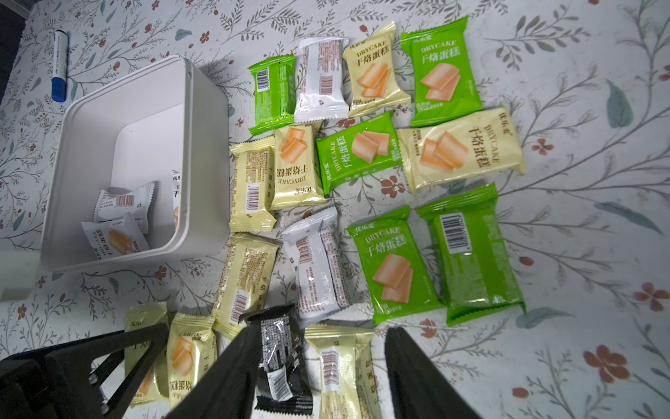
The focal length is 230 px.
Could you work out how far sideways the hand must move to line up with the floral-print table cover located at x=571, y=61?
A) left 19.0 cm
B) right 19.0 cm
B
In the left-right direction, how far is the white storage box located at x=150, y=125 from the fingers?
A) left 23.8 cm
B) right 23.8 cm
A
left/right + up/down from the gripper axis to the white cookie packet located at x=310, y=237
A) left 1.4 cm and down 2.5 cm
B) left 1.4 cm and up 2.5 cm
A
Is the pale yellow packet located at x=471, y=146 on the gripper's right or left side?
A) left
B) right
B
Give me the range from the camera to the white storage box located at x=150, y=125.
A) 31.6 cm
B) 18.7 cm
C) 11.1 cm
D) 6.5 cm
A
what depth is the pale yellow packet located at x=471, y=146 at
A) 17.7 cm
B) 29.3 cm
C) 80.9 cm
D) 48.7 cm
A
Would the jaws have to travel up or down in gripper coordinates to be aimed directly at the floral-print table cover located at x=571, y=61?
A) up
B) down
A
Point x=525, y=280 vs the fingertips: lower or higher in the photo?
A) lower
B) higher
B
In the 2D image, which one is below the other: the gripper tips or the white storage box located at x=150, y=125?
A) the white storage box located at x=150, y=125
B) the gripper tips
B
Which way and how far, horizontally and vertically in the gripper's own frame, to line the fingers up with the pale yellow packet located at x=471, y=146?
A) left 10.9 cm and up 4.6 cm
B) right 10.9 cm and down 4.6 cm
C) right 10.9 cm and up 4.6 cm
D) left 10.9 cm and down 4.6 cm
C
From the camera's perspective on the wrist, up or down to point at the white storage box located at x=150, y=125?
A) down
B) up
B
